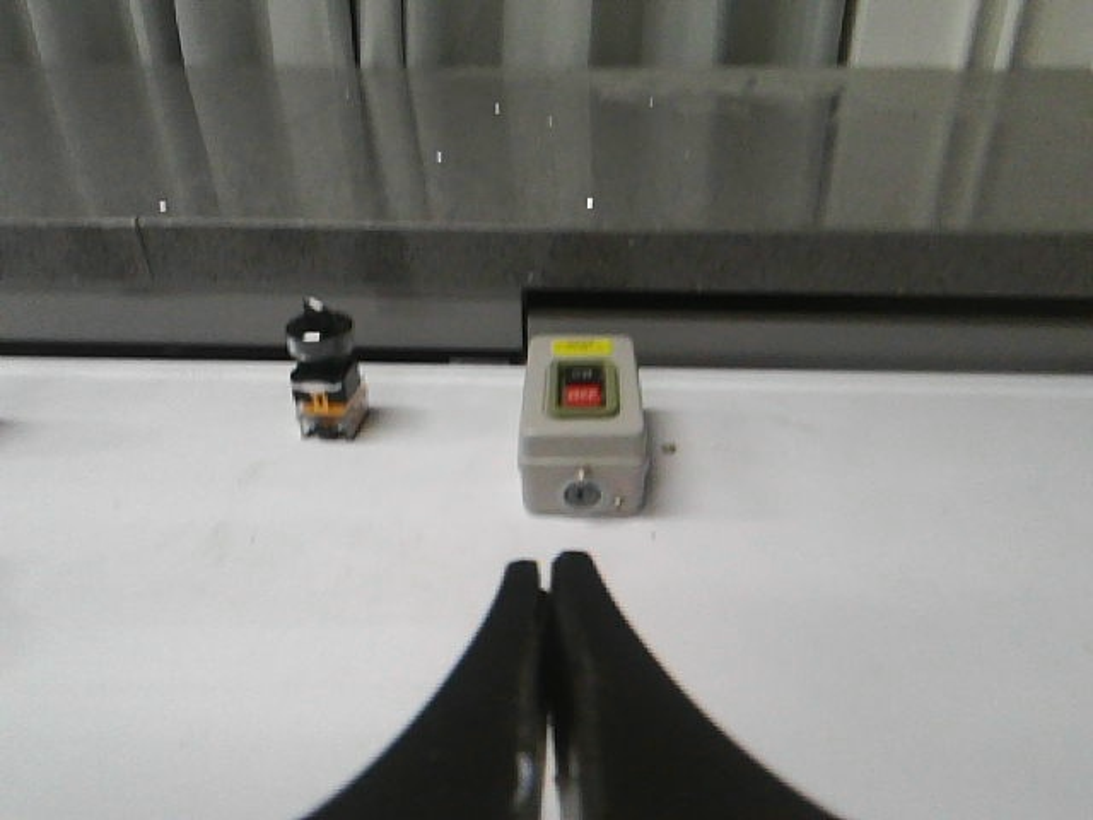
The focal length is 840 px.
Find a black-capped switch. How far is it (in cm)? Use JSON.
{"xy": [327, 369], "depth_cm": 43.4}
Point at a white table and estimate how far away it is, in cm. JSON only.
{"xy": [888, 566], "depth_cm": 36.7}
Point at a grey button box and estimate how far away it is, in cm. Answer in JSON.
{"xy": [581, 426], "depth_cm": 37.6}
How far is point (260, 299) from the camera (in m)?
0.523
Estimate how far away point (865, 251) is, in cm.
47.0
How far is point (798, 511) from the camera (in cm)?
40.0
